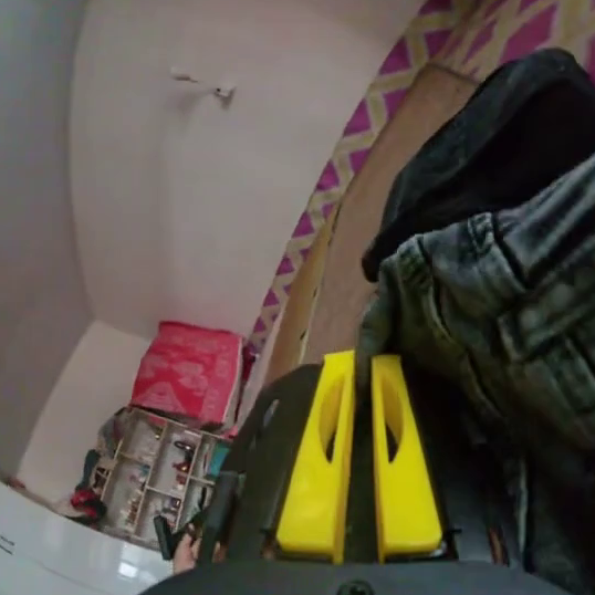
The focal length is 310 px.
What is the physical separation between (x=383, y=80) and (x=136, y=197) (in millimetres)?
1939

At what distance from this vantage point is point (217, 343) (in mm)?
3280

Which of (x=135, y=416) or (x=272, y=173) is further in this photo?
(x=135, y=416)

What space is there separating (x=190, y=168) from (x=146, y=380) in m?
2.15

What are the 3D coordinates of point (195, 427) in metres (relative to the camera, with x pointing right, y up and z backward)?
(-1.119, -1.297, -3.050)

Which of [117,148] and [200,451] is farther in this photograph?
[200,451]

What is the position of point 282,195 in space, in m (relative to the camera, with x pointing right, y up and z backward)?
(-0.118, 0.697, -2.131)

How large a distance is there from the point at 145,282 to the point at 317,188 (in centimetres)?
200.8

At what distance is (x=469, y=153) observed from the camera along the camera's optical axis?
0.28 m

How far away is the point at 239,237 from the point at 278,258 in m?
0.34

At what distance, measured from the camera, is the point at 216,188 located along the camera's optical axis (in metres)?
2.19

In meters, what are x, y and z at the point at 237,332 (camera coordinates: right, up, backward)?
(-0.645, -0.353, -3.323)

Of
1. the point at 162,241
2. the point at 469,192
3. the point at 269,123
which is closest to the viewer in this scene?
the point at 469,192

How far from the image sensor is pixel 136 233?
262.0cm

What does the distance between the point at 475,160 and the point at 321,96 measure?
169.9cm

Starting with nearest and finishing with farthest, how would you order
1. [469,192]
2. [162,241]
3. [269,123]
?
1. [469,192]
2. [269,123]
3. [162,241]

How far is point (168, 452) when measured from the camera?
9.684ft

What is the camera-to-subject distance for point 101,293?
329.8 centimetres

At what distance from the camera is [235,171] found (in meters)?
2.07

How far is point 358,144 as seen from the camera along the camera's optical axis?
1743 millimetres

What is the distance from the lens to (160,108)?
1.82 metres

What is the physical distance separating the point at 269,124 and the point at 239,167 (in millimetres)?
365

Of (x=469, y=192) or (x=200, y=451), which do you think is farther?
(x=200, y=451)
